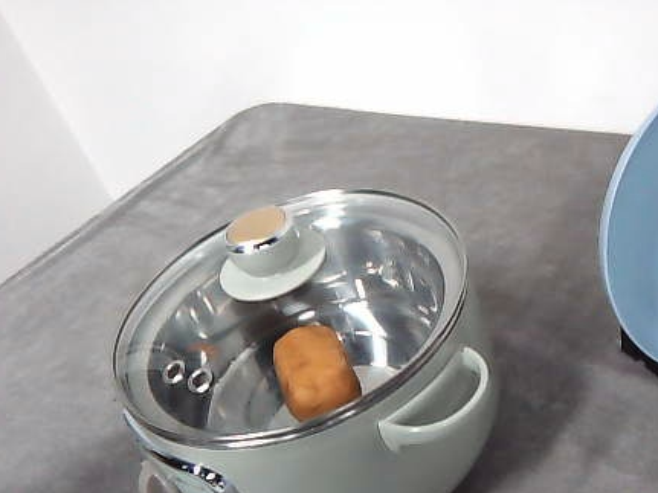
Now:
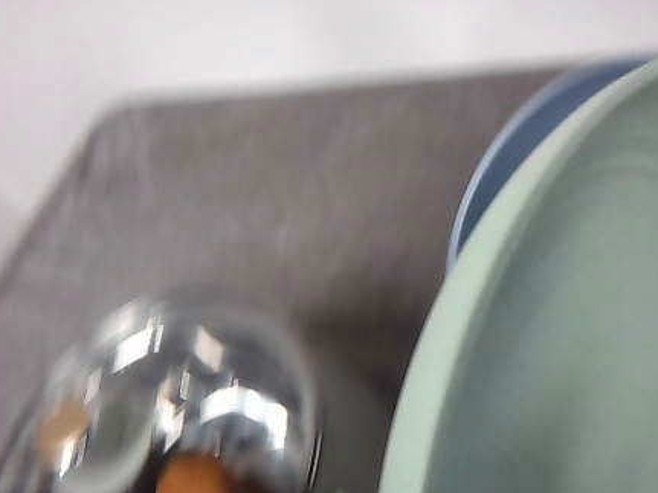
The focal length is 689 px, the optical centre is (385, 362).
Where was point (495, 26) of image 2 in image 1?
[628, 97]
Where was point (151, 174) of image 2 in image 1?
[283, 159]
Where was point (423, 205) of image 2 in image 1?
[535, 216]
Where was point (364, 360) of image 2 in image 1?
hidden
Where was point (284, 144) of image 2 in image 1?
[413, 157]
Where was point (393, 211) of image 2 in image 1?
[506, 216]
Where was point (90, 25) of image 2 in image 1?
[272, 28]
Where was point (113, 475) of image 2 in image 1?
[283, 281]
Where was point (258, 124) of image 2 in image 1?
[391, 140]
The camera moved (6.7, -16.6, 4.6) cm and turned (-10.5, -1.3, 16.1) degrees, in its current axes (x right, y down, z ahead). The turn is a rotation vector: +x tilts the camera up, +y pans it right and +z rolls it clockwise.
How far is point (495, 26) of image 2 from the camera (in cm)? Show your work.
Same point in image 1: (628, 97)
Lens distortion: small
With the camera's turn undone = (628, 97) rotated by (10.5, 1.3, -16.1) degrees = (560, -131)
Parallax in y = -131 - 26 = -157 px
Pixels from centre = -131 - 362 = -493 px
Depth = (focal length * move down - pixels from centre * move ahead) / parallax = (689 * (-16.6) - (-493) * 4.6) / (-157) = (-11437.4 - (-2267.8)) / (-157) = -9169.6 / (-157) = 58.4 cm
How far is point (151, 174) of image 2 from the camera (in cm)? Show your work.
Same point in image 1: (283, 159)
Lens distortion: small
With the camera's turn undone = (283, 159) rotated by (10.5, 1.3, -16.1) degrees = (218, 53)
Parallax in y = 53 - 174 = -121 px
Pixels from centre = 53 - 362 = -309 px
Depth = (focal length * move down - pixels from centre * move ahead) / parallax = (689 * (-16.6) - (-309) * 4.6) / (-121) = (-11437.4 - (-1421.4)) / (-121) = -10016 / (-121) = 82.8 cm
